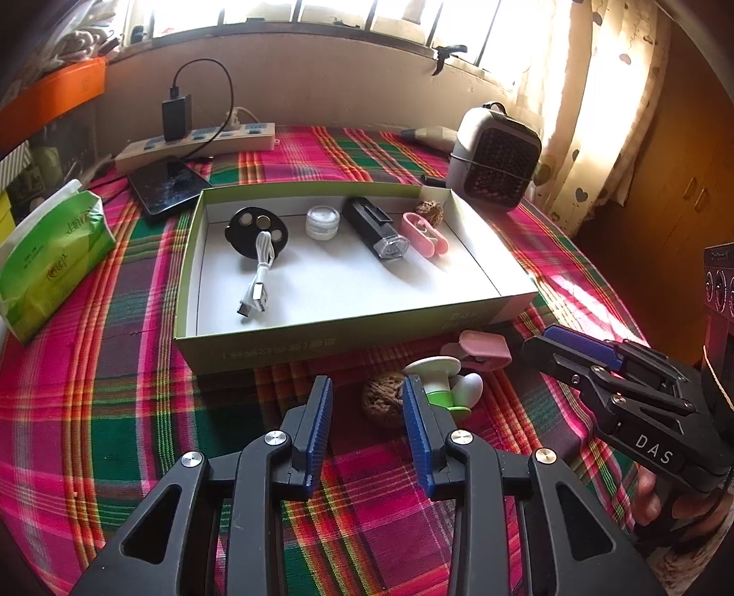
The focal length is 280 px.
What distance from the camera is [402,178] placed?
343 mm

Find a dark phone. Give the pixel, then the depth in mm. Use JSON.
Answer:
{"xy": [168, 186], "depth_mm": 229}

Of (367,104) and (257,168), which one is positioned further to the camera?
(367,104)

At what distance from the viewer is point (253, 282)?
167 mm

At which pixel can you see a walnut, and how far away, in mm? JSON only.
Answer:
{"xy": [430, 212], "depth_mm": 245}

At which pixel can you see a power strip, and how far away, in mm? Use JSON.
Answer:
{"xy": [195, 140], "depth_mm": 287}

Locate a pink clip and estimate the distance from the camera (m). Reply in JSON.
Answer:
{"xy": [425, 234], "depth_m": 0.241}

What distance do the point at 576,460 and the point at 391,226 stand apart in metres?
0.234

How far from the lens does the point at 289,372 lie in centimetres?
15.0

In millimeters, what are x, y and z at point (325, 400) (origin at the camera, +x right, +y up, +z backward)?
(-15, -32, -97)

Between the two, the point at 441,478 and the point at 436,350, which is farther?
the point at 436,350

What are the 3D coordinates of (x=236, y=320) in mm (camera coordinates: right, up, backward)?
(-80, -5, -161)

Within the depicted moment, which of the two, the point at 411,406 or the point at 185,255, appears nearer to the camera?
the point at 411,406

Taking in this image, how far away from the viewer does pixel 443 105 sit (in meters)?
0.504

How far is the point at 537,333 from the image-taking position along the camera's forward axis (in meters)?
0.210

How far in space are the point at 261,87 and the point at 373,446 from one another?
0.574 m

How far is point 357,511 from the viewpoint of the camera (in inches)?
4.38

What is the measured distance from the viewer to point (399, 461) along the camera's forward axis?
0.132 metres

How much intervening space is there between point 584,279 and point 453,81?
50.7 centimetres

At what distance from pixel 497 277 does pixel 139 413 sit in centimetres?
28.4

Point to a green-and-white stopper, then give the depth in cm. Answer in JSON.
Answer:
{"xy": [436, 374], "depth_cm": 14.0}

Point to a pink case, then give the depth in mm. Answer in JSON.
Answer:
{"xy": [486, 349], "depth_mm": 162}

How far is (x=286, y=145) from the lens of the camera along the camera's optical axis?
36.5cm
